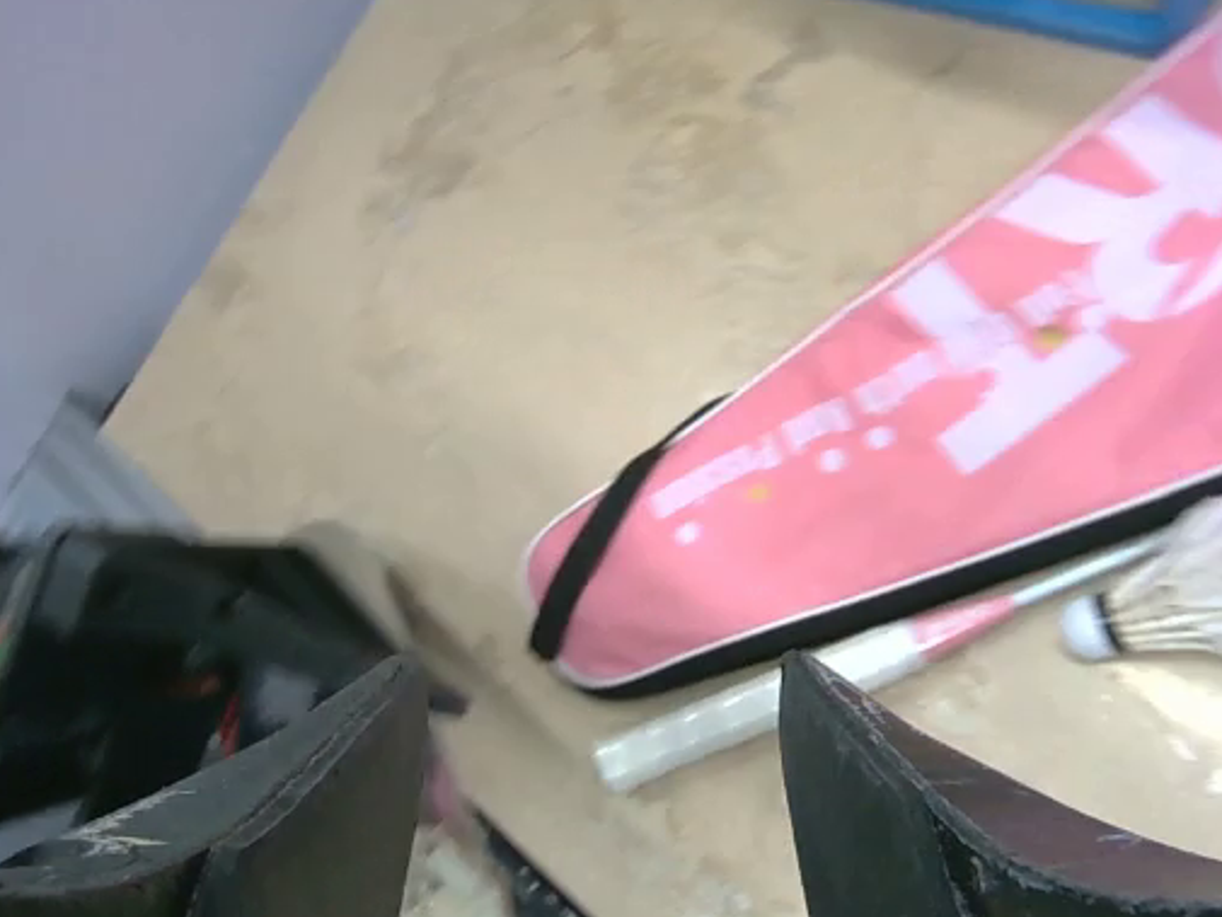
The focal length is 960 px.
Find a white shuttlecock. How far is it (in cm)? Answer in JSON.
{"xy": [1208, 593], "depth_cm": 35.6}
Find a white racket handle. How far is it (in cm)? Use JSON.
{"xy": [874, 656], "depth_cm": 42.4}
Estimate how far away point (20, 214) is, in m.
0.642
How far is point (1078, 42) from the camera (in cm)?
46.6
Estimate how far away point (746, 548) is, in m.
0.457
